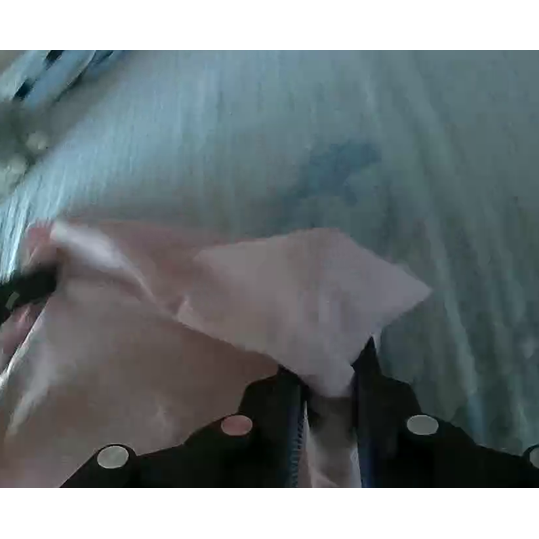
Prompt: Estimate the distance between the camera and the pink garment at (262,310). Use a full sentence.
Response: Relative to the camera, the pink garment at (262,310) sits at a depth of 4.8 inches.

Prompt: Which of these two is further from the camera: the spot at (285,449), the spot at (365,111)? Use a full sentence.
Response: Between the spot at (285,449) and the spot at (365,111), the one lying at greater depth is the spot at (365,111).

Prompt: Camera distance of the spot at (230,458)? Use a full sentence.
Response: Measured from the camera, the spot at (230,458) is 3.0 inches away.

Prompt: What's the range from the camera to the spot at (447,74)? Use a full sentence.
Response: In camera coordinates, the spot at (447,74) has a depth of 6.2 inches.

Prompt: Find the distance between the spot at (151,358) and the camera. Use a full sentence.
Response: In camera coordinates, the spot at (151,358) has a depth of 6.3 inches.

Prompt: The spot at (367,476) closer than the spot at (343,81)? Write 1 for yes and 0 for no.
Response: 1

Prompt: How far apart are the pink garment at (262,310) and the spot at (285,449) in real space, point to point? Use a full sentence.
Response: In the real scene, the pink garment at (262,310) and the spot at (285,449) are separated by 2.0 inches, point to point.

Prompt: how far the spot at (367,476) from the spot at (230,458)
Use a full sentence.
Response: In the real scene, the spot at (367,476) and the spot at (230,458) are separated by 1.1 inches, point to point.

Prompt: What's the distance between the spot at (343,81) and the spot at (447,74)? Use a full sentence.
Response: The spot at (343,81) and the spot at (447,74) are 2.0 inches apart.

